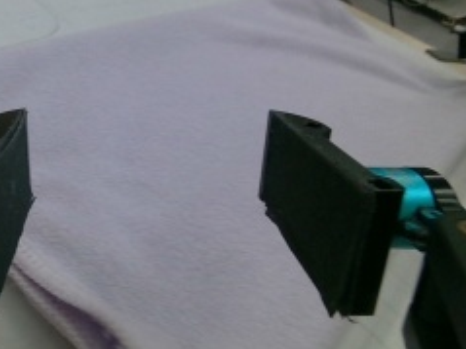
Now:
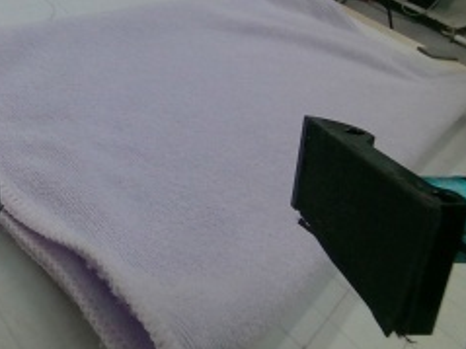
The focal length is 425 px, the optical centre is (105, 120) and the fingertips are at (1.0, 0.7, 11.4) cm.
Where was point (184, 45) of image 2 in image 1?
[193, 60]
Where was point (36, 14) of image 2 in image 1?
[39, 29]
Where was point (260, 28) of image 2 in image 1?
[270, 38]
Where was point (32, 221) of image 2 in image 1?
[43, 278]
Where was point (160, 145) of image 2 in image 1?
[173, 174]
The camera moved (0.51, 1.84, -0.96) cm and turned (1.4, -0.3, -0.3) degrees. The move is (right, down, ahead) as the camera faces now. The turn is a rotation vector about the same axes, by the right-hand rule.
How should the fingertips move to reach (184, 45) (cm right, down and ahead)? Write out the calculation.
Match in image 1: (193, 60)
Lens distortion: small
Corrected for the turn = (193, 60) rotated by (-1.4, 0.3, 0.3) degrees = (195, 71)
Shift in y = 71 - 45 = 26 px
Pixels from centre = 71 - 120 = -49 px
Depth = (focal length * move down - pixels from centre * move ahead) / shift = (425 * 1.84 - (-49) * (-0.96)) / 26 = (782 - 47.04) / 26 = 734.96 / 26 = 28.3 cm
Right of the camera = (x - centre x) * depth / focal length = (184 - 105) * 28.3 / 425 = 5.3 cm
Down from the camera = (y - centre y) * depth / focal length = (45 - 120) * 28.3 / 425 = -5.0 cm
From the fingertips = (right, down, depth) - fingertips = (5.3, -5.0, 28.3) - (1.0, 0.7, 11.4) = (4.3, -5.7, 16.9) cm
If I closed now, would that point be between the fingertips? no
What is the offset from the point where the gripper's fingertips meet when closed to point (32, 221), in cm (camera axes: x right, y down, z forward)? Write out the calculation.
Match in image 1: (43, 278)
Lens distortion: small
Corrected for the turn = (43, 278) rotated by (-1.4, 0.3, 0.3) degrees = (44, 289)
Shift in y = 289 - 221 = 68 px
Pixels from centre = 289 - 120 = 169 px
Depth = (focal length * move down - pixels from centre * move ahead) / shift = (425 * 1.84 - 169 * (-0.96)) / 68 = (782 - (-162.24)) / 68 = 944.24 / 68 = 13.9 cm
Right of the camera = (x - centre x) * depth / focal length = (32 - 105) * 13.9 / 425 = -2.4 cm
Down from the camera = (y - centre y) * depth / focal length = (221 - 120) * 13.9 / 425 = 3.3 cm
From the fingertips = (right, down, depth) - fingertips = (-2.4, 3.3, 13.9) - (1.0, 0.7, 11.4) = (-3.4, 2.6, 2.5) cm
If I closed now, would that point be between the fingertips? no
